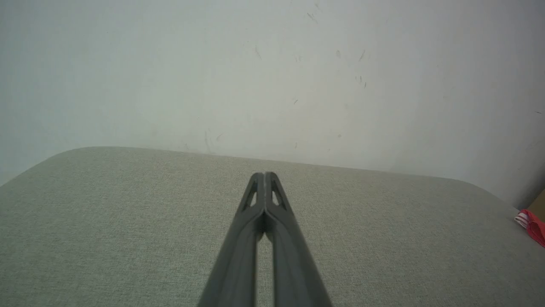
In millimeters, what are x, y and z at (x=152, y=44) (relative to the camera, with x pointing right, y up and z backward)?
(-280, 248, -491)

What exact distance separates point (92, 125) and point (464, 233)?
0.868 meters

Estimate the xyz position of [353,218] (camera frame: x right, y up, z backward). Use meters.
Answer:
(0.126, -0.106, -0.314)

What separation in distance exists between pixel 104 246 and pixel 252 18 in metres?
0.501

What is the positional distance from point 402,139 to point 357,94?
0.226m

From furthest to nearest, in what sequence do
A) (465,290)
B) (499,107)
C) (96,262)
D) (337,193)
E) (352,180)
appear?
(499,107), (352,180), (337,193), (465,290), (96,262)

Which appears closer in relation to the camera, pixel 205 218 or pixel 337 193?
pixel 205 218

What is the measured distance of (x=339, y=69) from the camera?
1.788 ft

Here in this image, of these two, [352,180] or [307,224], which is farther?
[352,180]

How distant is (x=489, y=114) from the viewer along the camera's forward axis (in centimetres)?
63.1

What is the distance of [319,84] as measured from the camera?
55.9 cm

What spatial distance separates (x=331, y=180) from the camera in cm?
41.2

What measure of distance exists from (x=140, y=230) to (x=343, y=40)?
0.562m

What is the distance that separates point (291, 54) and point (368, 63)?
203mm

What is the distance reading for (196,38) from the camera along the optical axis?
49.1cm

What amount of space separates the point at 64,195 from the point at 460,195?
0.707 meters

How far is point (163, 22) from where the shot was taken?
0.471m

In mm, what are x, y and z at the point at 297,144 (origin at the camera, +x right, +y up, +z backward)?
(83, 11, -643)

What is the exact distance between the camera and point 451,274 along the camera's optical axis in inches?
9.72

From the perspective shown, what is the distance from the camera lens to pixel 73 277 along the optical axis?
7.50 inches

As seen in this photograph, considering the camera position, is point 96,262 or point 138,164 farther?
point 138,164

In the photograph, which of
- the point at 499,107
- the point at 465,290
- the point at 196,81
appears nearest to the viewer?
the point at 465,290

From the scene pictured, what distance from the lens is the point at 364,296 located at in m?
0.213
